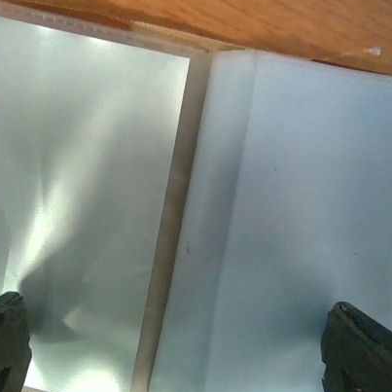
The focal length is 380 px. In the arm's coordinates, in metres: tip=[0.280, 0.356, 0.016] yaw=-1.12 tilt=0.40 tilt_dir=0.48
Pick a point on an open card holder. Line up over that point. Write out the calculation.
Open card holder: at (185, 197)
Going straight down, the gripper lands at: (180, 314)
Gap right in the image ≈ 0.001 m
Gap up in the image ≈ 0.030 m
Image right, in the arm's axes = (cos(yaw), sin(yaw)) = (cos(-1.12), sin(-1.12)) = (0.436, -0.900)
Image up, in the arm's axes = (-sin(yaw), cos(yaw)) = (0.900, 0.436)
Move = gap right × image right + gap up × image up = 0.001 × (0.436, -0.900) + 0.030 × (0.900, 0.436) = (0.027, 0.012) m
New position = tip + move = (0.280, 0.356) + (0.027, 0.012) = (0.307, 0.368) m
Length of the move = √(0.027² + 0.012²) = 0.030 m
Lined up before the move (within 0.02 m)? 0.030 ≥ 0.02, so no
